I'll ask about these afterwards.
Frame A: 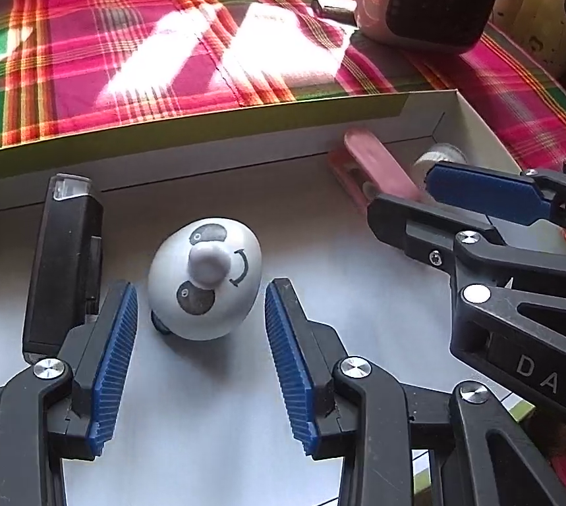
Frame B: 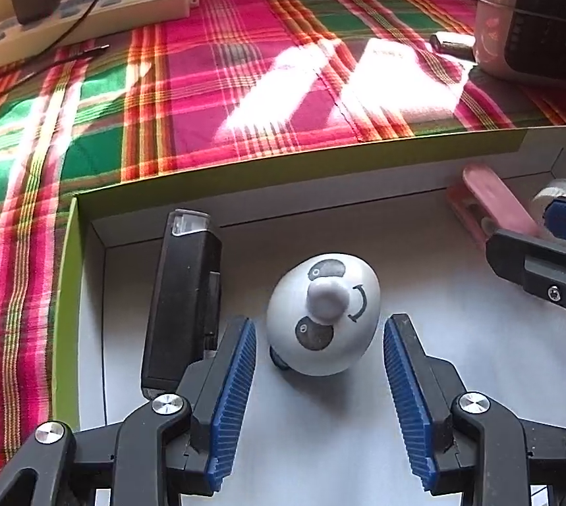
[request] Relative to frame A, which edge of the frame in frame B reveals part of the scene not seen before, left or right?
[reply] left
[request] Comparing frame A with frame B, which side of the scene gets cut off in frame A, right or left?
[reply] left
